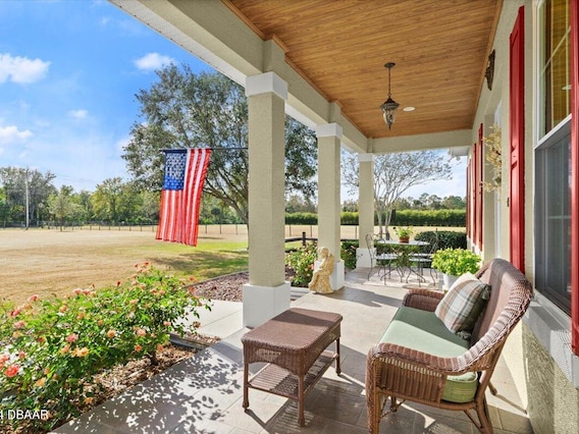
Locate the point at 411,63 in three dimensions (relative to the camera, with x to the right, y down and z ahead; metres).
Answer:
(1.65, -2.08, 4.34)

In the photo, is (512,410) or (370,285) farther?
(370,285)

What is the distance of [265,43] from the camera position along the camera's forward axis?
3.80 meters

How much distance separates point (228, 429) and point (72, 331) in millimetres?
1311

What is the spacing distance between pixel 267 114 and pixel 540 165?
2.80 meters

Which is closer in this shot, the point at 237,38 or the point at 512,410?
the point at 512,410

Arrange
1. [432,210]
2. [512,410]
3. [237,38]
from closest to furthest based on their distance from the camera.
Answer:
[512,410]
[237,38]
[432,210]

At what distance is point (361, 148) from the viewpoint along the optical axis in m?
8.00

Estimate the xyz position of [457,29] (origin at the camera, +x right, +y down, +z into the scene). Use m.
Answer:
(1.87, -2.10, 3.56)

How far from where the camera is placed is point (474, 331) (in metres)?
2.35

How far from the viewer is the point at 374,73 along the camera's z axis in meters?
4.65

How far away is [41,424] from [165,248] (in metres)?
11.7

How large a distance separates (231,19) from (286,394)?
342 cm

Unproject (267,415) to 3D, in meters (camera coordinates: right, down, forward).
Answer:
(-0.15, 1.33, 2.16)

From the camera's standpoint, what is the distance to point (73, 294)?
2.73m

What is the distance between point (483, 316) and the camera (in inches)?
90.1

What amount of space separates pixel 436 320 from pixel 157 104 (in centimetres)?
976

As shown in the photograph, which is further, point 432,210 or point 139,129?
point 432,210

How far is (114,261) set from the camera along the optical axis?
10.1 metres

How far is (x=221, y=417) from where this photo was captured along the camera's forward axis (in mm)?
2144

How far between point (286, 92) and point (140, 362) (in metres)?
3.44

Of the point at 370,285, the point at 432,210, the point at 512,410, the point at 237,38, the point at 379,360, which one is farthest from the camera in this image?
the point at 432,210

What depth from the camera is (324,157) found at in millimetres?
5964
